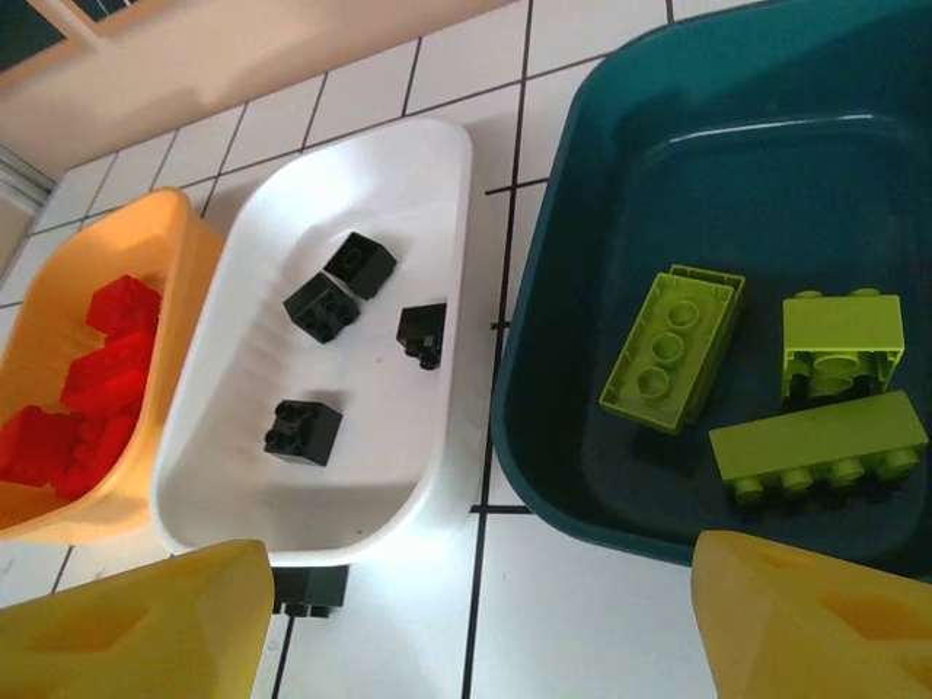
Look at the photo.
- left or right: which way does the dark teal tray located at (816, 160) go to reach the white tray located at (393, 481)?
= left
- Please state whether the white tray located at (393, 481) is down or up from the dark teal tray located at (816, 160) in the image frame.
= down
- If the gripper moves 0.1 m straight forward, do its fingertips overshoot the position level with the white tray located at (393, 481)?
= no
